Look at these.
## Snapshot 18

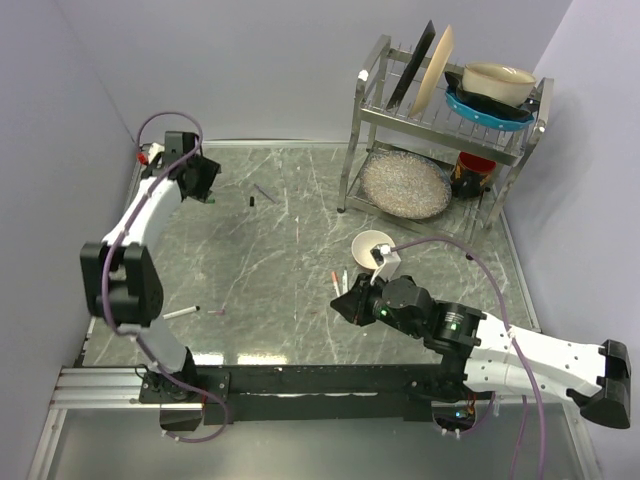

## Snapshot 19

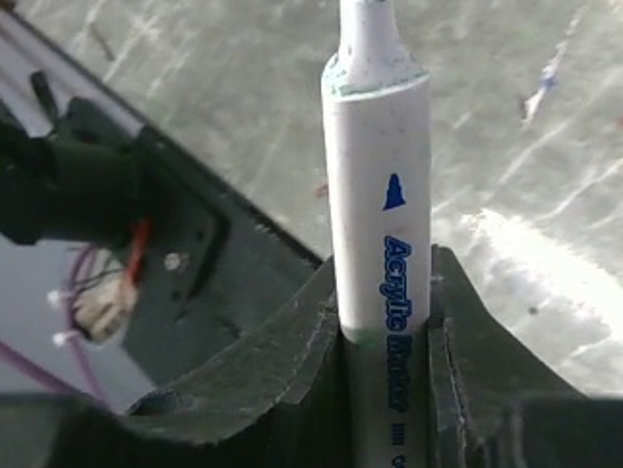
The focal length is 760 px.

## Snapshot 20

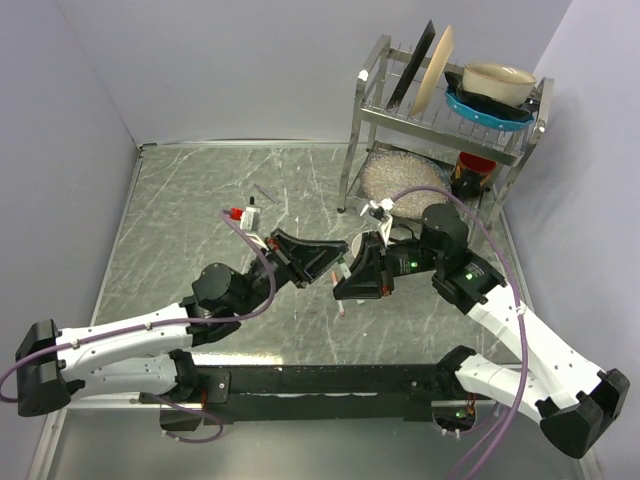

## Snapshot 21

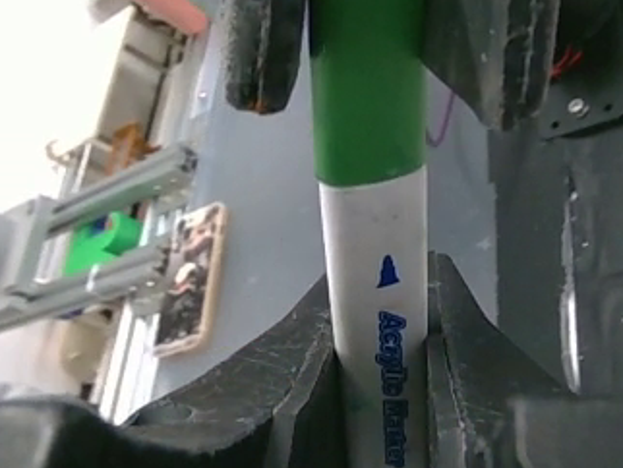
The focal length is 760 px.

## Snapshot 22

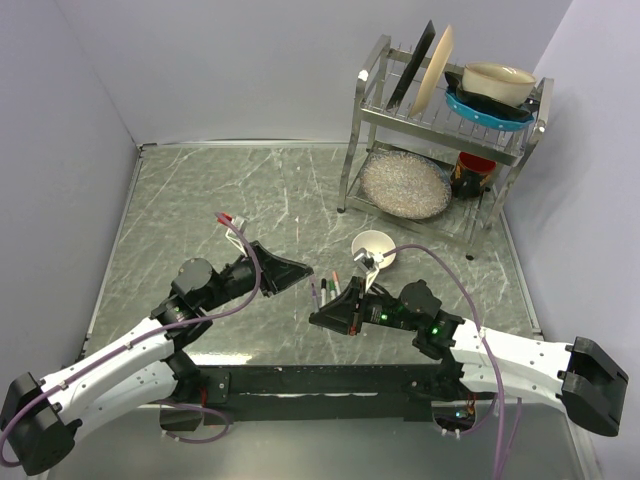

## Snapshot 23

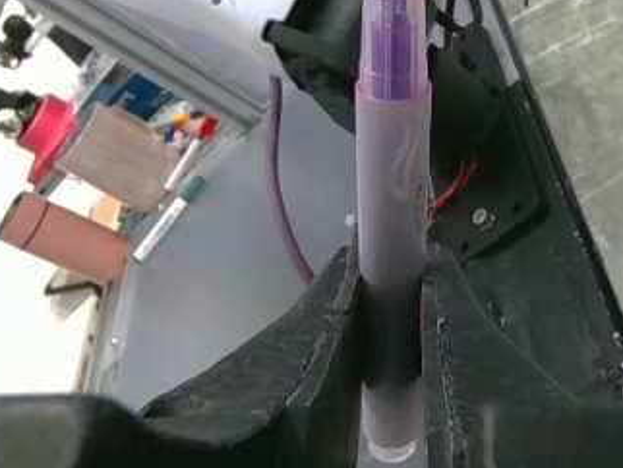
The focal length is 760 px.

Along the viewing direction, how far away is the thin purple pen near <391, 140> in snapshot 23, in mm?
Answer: 109 millimeters
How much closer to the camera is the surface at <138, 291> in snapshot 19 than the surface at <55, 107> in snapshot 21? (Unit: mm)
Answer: 2031 millimeters
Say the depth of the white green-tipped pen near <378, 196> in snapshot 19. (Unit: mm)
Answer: 94 millimeters
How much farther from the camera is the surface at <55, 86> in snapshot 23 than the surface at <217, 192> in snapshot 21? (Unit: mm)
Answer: 640 millimeters
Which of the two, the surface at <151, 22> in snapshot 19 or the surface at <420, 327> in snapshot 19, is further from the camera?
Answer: the surface at <151, 22> in snapshot 19
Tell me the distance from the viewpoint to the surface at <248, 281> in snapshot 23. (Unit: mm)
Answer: 659 millimeters
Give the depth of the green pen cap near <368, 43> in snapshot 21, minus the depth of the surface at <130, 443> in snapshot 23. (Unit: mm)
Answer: 36 millimeters
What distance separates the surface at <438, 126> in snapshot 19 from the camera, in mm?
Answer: 352 millimeters
